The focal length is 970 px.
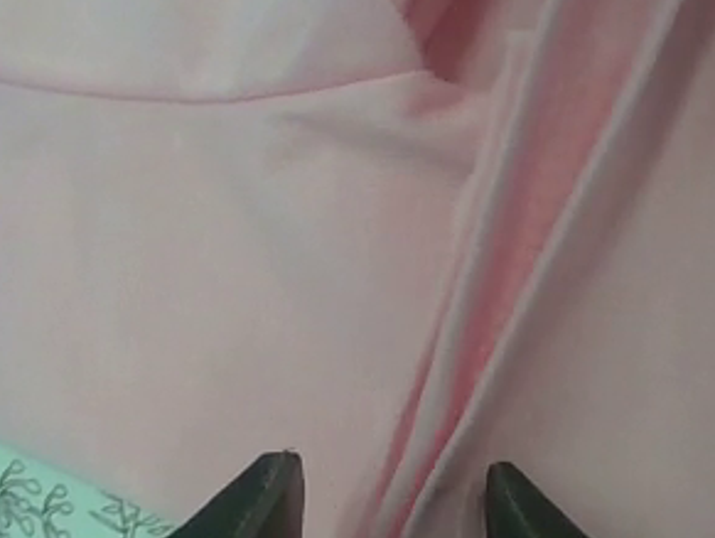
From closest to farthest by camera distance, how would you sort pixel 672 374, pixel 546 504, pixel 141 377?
pixel 546 504, pixel 672 374, pixel 141 377

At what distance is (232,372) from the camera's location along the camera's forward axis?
0.191 meters

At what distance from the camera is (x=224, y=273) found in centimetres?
19.5

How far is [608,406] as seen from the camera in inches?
6.43

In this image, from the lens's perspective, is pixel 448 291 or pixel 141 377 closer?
pixel 448 291

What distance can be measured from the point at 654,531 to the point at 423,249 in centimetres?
6.4

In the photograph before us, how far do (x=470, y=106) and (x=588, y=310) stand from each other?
0.042m

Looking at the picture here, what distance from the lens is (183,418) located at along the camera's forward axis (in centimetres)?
19.4

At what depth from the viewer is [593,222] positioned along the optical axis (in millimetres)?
164

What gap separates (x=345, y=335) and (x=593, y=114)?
2.35 inches

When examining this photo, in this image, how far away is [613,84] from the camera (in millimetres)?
164

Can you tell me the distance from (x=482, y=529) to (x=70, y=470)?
9.3 cm

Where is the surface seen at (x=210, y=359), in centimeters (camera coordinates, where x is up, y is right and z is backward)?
(-1.8, -2.9, -19.4)

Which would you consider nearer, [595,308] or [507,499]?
[507,499]

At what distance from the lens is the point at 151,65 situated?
0.671ft

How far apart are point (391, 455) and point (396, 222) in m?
0.043

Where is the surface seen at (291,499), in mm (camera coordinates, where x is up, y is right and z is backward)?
(-32, -9, -132)

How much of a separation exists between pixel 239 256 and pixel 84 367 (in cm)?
4.3

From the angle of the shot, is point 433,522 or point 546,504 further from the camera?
point 433,522

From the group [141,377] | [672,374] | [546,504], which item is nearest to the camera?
[546,504]

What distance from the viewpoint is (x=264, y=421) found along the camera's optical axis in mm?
187

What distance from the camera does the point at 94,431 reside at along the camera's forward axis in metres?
0.203

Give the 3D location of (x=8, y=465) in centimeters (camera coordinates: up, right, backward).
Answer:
(-4.5, -8.0, -22.2)
